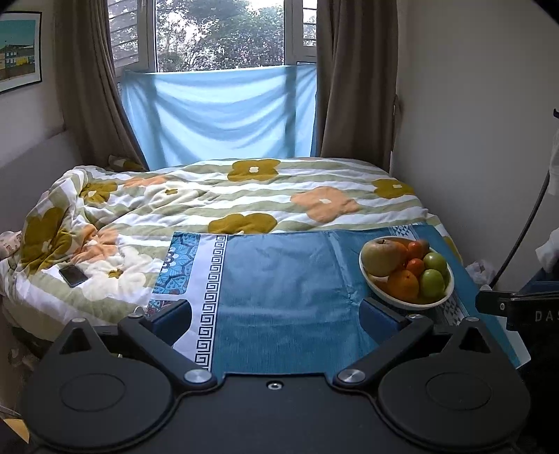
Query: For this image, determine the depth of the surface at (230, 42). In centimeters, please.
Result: The depth is 128.5 centimeters.
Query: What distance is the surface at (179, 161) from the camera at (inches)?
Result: Roughly 66.6 inches.
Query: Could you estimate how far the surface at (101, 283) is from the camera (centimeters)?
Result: It's about 69.6 centimeters away.
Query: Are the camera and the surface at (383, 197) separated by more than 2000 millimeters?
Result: no
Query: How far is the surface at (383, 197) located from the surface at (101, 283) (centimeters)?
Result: Looks like 119.2 centimeters.
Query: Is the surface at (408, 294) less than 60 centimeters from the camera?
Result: yes
